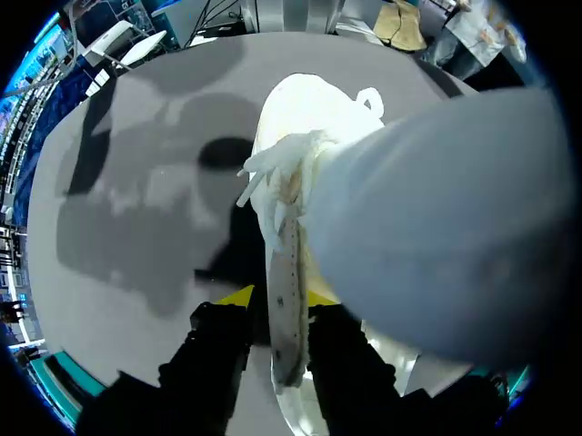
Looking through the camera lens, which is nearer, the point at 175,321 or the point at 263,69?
the point at 175,321

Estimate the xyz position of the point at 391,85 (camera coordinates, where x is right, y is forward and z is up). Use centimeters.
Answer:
(14.7, 18.9, 18.2)

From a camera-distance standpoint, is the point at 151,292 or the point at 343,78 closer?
the point at 151,292

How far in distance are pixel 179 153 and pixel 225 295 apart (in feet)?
0.480

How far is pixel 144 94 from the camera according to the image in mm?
182

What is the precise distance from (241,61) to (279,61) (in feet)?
0.168

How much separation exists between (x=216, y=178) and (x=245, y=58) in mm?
180

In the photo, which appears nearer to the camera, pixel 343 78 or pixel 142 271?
pixel 142 271

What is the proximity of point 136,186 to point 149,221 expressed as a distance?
46mm

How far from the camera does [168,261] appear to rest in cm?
15.3

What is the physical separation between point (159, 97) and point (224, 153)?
151mm

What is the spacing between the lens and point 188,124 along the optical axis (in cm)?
17.3

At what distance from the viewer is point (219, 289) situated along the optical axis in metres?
0.152

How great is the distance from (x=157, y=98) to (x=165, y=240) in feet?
0.633

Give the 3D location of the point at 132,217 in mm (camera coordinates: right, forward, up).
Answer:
(-163, 158, 0)

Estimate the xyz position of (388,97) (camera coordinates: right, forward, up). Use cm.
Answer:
(13.2, 18.5, 15.4)

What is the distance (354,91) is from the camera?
18.3cm

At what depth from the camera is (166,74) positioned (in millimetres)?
187

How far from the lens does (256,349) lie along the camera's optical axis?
0.144 m

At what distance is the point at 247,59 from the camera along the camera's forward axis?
0.189m

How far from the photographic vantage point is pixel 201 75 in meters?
0.184
